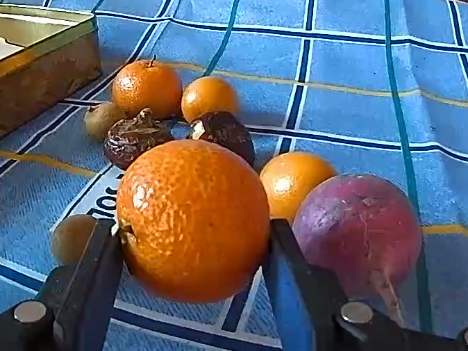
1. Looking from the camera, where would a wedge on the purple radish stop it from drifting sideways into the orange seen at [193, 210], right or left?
Left.
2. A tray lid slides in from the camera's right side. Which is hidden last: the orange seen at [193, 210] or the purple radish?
The orange.
